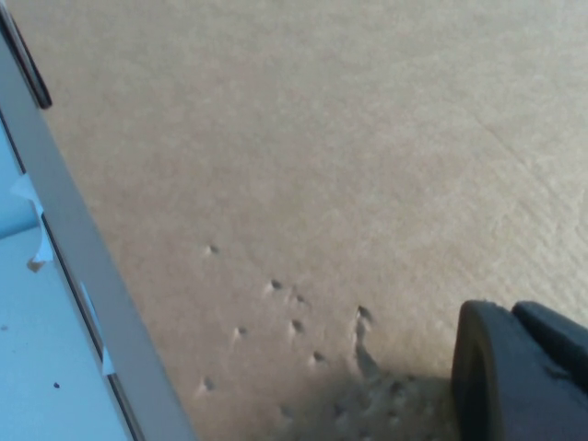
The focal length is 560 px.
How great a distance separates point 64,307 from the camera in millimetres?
451

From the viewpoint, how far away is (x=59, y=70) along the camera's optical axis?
0.15m

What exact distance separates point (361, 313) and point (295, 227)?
26 millimetres

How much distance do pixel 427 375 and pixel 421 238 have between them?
0.04 meters

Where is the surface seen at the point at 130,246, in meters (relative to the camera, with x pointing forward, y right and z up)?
(0.124, -0.036, -0.006)

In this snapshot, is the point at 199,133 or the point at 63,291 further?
the point at 63,291

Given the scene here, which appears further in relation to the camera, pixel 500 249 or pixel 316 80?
pixel 316 80

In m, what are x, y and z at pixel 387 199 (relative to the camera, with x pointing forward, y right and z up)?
(0.144, 0.024, 0.005)

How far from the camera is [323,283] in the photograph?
0.13m

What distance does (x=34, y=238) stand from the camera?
48.7 centimetres

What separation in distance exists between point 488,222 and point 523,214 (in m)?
0.01

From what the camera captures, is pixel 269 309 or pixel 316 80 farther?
pixel 316 80

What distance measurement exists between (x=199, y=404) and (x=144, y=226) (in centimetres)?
4.3

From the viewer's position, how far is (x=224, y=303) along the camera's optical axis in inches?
4.70

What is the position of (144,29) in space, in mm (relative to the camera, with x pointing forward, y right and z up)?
(166, -44, 56)

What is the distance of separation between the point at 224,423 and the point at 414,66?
124mm

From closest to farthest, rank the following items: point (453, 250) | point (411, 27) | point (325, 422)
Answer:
point (325, 422) → point (453, 250) → point (411, 27)

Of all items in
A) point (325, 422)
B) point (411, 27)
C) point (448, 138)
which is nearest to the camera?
point (325, 422)

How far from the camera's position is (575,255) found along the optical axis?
144 mm

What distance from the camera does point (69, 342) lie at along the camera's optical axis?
0.43m

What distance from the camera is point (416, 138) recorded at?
159 mm

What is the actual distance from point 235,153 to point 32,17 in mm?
73

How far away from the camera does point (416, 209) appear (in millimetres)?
144
